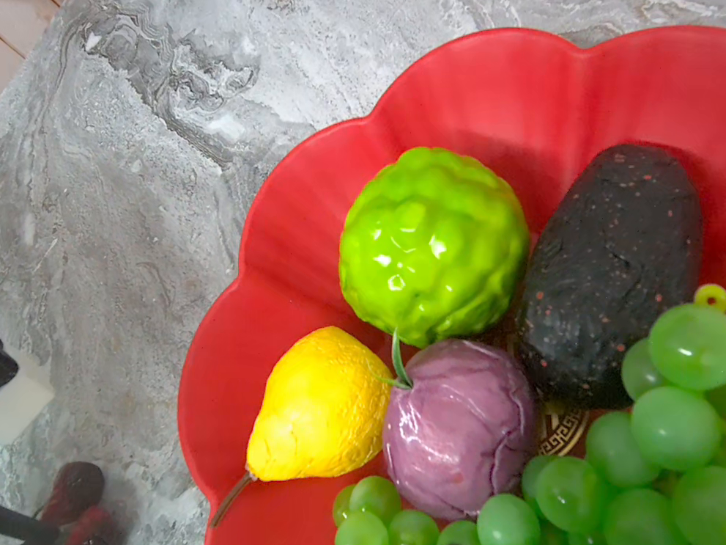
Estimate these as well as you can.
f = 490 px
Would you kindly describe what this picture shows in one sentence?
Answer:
Several artificial-looking fruits, including a bunch of green grapes, sit in a scalloped dish on a grey marbled surface.
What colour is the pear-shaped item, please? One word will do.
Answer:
Yellow
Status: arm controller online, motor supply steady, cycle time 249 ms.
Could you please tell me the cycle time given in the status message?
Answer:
249 ms
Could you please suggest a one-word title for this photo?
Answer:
Fruit
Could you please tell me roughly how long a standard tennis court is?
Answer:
A standard tennis court is about 23.8 metres (78 feet) long.
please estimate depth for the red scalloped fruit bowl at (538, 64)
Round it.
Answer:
8 in
